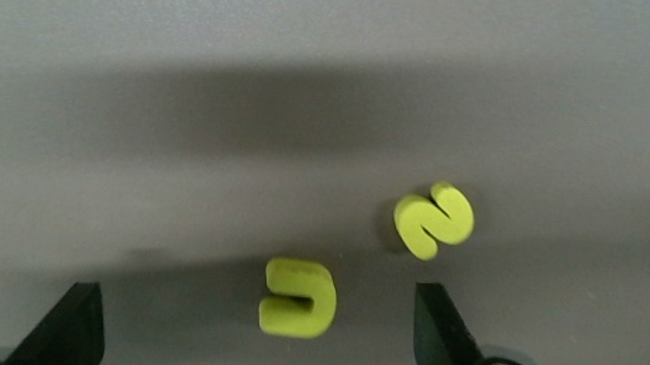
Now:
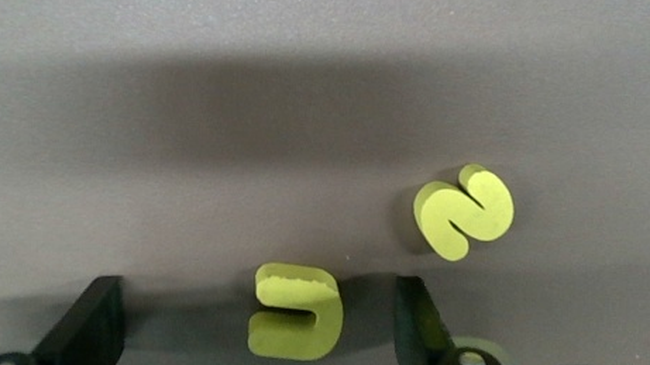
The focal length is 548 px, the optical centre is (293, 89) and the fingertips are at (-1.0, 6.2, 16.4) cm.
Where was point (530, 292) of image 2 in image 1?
[486, 285]
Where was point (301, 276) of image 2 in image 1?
[302, 269]
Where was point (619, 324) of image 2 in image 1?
[559, 314]
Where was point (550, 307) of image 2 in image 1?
[502, 299]
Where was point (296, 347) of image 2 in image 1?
[298, 327]
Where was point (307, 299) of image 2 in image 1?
[307, 288]
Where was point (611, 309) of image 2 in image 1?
[552, 301]
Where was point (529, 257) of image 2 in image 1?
[485, 256]
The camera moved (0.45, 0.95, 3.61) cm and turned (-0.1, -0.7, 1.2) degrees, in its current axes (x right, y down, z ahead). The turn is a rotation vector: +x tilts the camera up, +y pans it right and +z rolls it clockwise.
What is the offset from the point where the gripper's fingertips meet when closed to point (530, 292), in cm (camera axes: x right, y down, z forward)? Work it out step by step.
In image 1: (486, 285)
Lens distortion: small
Without the rotation = (486, 285) rotated by (0.1, 0.7, -1.2) degrees = (498, 281)
Disparity in x = 498 - 530 = -32 px
Pixels from centre = 498 - 293 = 205 px
Depth = (focal length × move right - pixels from centre × move ahead) / disparity = (548 × 0.45 - 205 × 3.61) / (-32) = (246.6 - 740.05) / (-32) = -493.45 / (-32) = 15.4 cm
Right of the camera = (x - centre x) × depth / focal length = (530 - 293) × 15.4 / 548 = 6.7 cm
Down from the camera = (y - centre y) × depth / focal length = (292 - 89) × 15.4 / 548 = 5.7 cm
Offset = (right, down, depth) - fingertips = (6.7, 5.7, 15.4) - (-1.0, 6.2, 16.4) = (7.7, -0.5, -1.0) cm
If I closed now, would that point be between the fingertips? no
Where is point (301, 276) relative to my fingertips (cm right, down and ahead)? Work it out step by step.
In image 1: (302, 269)
Lens distortion: small, but the shift is too small to rely on once the turn is undone
Depth by eye ≈ 14.5 cm
Right of the camera = (x - centre x) × depth / focal length = (301 - 293) × 14.5 / 548 = 0.2 cm
Down from the camera = (y - centre y) × depth / focal length = (276 - 89) × 14.5 / 548 = 4.9 cm
Offset = (right, down, depth) - fingertips = (0.2, 4.9, 14.5) - (-1.0, 6.2, 16.4) = (1.2, -1.3, -1.9) cm
If I closed now, would that point be between the fingertips? maybe
